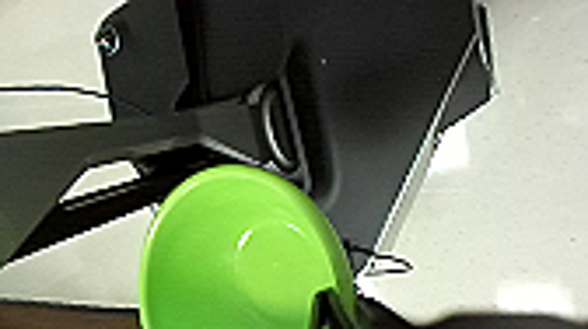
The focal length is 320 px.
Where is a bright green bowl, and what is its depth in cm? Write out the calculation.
Location: (243, 253)
Edges: (145, 246), (341, 246)
Span in the image = 341 - 145 = 196 px
Real span: about 10.7 cm
Depth = focal length * real span / span in the image = 320 * 10.7 / 196 = 17.5 cm
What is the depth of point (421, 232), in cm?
71.2
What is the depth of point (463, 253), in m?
0.685
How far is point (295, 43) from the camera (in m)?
0.429
